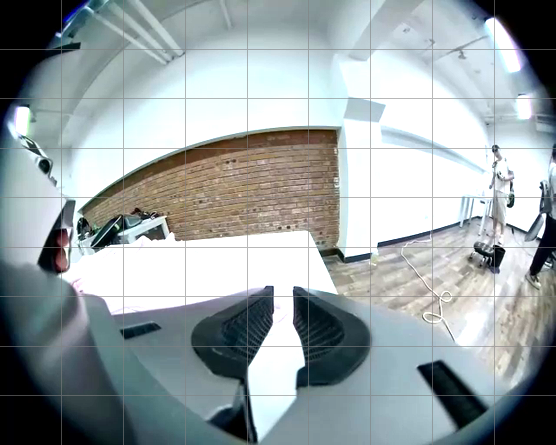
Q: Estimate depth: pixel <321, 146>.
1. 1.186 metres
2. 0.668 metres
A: 1.
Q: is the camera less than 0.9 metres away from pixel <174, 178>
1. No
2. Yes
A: 1.
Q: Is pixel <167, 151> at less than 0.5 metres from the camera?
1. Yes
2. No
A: 2.
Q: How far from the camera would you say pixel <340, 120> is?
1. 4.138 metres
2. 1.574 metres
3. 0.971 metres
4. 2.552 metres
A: 3.
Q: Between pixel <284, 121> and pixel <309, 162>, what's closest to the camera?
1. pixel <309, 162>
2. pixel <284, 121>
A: 2.
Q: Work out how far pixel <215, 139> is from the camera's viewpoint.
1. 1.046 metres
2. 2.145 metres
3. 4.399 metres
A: 1.
